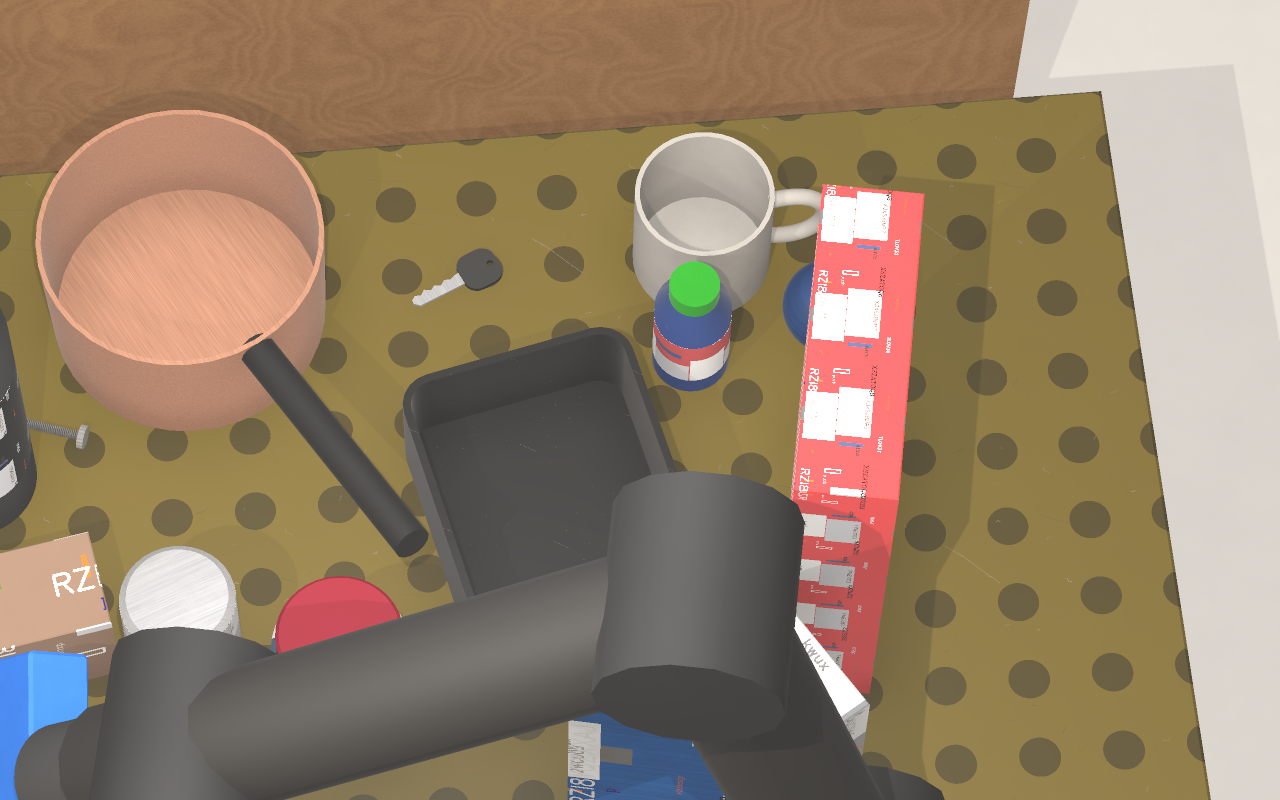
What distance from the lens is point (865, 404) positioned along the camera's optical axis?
282.7 centimetres

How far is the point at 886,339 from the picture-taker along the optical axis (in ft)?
9.33

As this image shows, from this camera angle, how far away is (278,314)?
314.7 cm

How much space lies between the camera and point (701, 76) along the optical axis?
143.28 inches

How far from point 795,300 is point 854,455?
31.0 centimetres

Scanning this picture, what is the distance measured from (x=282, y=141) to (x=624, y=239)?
1.808 ft

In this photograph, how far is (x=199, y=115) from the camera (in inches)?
122.14

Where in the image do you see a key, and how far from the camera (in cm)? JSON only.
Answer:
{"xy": [466, 275], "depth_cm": 316.2}

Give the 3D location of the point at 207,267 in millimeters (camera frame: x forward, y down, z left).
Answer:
(3160, -80, 263)

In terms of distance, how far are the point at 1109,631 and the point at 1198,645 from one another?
688 millimetres

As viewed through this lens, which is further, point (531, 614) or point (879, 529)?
point (879, 529)

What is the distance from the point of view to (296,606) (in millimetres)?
2945

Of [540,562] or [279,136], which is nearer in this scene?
[540,562]

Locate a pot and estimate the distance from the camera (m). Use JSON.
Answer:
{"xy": [199, 287], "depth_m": 3.154}

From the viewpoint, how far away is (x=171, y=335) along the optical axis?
3.14m

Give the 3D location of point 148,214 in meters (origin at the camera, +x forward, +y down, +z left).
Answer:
(3.174, -0.113, 0.300)

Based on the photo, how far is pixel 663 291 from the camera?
3.08 meters

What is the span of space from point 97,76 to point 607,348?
24.15 inches

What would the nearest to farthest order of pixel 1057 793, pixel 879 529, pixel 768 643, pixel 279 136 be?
pixel 768 643 → pixel 879 529 → pixel 1057 793 → pixel 279 136
